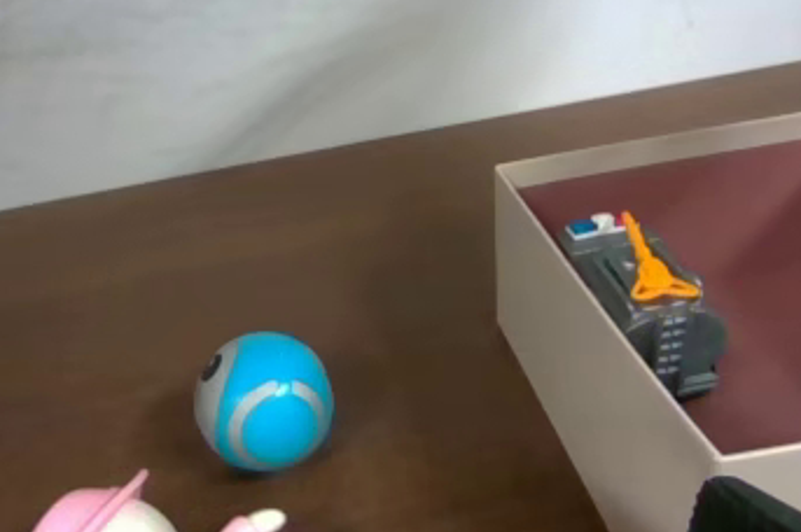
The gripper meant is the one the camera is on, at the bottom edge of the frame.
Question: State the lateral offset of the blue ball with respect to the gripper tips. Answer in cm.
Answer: left: 2.8 centimeters

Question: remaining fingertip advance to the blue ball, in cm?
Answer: 17.9 centimeters

